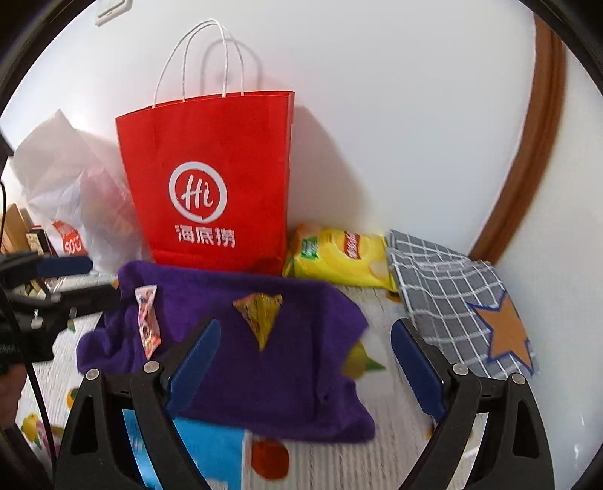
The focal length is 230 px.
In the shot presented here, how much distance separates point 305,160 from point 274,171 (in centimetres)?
12.7

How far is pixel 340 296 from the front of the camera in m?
0.31

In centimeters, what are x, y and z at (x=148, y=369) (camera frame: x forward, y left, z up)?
(6.2, 5.7, -4.1)

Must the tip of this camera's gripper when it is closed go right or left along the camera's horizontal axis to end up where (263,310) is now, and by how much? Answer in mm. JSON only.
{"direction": "left", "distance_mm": 51}

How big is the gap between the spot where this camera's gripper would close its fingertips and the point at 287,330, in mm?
176

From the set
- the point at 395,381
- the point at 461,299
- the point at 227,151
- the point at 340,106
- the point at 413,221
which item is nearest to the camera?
the point at 227,151

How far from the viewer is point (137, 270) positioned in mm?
306

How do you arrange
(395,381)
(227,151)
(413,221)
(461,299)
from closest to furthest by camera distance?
(227,151), (395,381), (461,299), (413,221)

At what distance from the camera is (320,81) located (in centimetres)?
25.7

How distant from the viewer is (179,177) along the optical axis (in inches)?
9.55

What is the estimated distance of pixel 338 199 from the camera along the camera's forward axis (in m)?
0.39

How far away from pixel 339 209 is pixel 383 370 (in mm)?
274

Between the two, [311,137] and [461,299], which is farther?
[461,299]

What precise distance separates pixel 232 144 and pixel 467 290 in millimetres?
451

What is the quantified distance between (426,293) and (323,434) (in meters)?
0.25

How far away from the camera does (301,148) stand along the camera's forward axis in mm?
330

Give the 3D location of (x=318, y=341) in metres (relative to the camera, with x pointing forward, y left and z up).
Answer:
(0.273, -0.015, -0.104)

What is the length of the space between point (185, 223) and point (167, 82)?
23.1 cm

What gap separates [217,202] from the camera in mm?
265

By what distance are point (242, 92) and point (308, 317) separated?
12.72 inches

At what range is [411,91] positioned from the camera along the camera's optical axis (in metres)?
0.26

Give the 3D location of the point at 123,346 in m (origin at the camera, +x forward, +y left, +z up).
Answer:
(0.227, 0.252, -0.124)

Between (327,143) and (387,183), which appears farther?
(387,183)

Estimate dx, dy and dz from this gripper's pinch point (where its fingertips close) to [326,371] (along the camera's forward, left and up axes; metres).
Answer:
(0.101, -0.021, -0.088)

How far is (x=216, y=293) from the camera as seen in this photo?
325mm

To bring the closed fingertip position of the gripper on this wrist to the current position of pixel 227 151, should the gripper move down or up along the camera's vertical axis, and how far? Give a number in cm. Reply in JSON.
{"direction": "up", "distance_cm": 15.0}

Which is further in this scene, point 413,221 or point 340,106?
point 413,221
